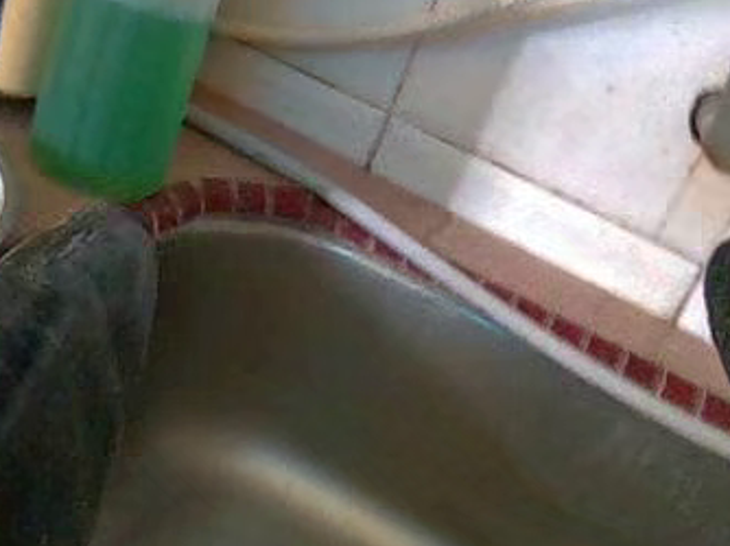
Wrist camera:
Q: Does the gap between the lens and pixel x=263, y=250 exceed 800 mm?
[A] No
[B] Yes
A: A
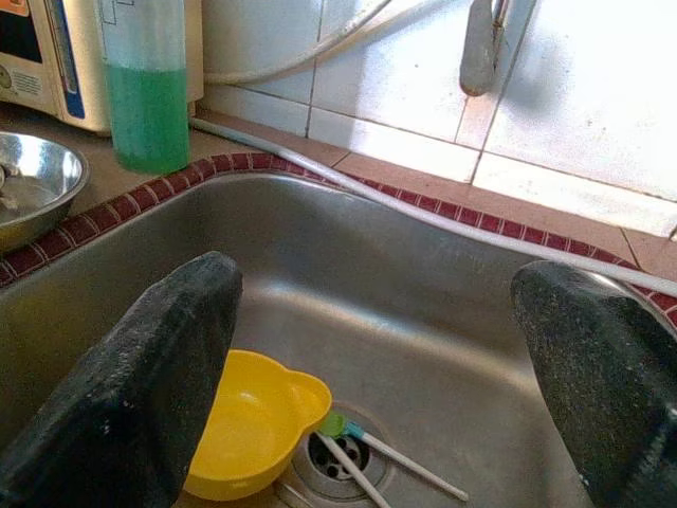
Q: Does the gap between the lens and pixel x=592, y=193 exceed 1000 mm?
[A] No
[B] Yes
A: A
